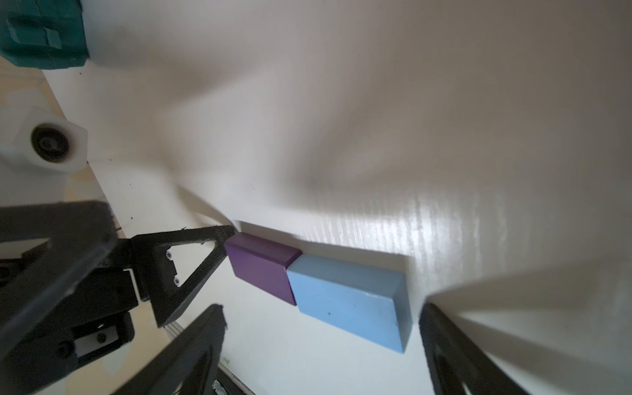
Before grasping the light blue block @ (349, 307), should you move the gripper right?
Yes

